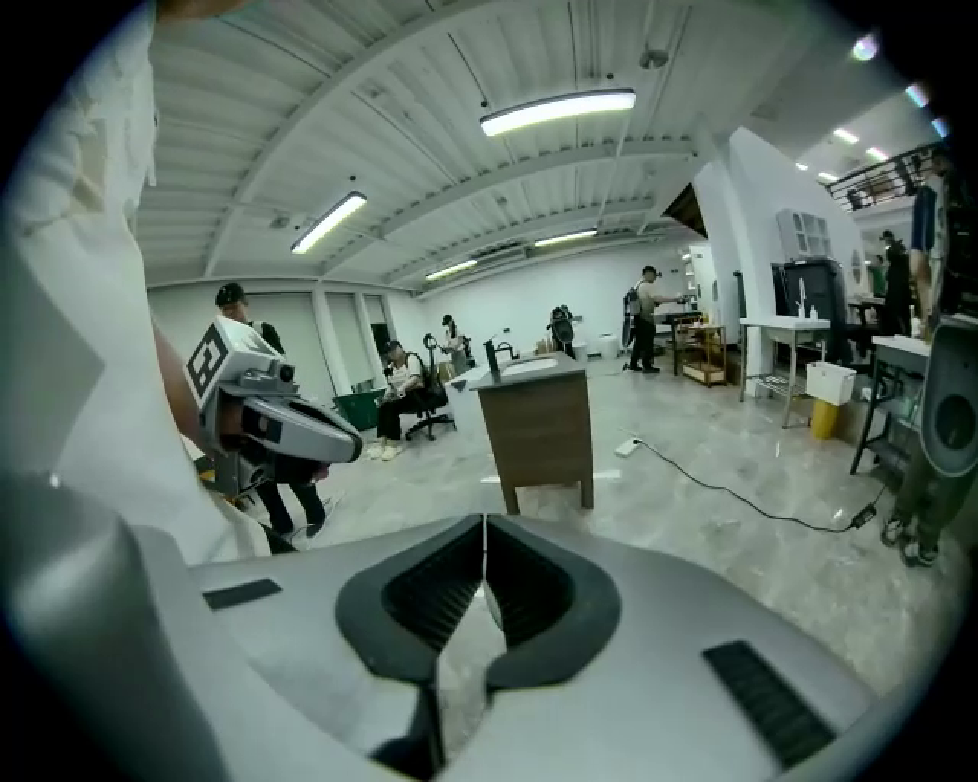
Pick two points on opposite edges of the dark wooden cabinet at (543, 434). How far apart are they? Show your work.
Real span ~ 45.7 cm
Edge pixels: (489, 441), (591, 429)
Span in the image = sqrt((591 - 489)**2 + (441 - 429)**2) = 103 px
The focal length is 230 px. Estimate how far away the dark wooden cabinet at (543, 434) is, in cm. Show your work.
Distance from the camera = focal length * real span / span in the image = 230 * 45.7 / 103 = 102.0 cm
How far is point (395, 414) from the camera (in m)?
2.498
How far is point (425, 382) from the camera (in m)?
2.533
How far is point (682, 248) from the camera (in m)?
3.426
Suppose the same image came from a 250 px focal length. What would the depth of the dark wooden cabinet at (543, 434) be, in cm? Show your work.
Distance from the camera = focal length * real span / span in the image = 250 * 45.7 / 103 = 110.9 cm
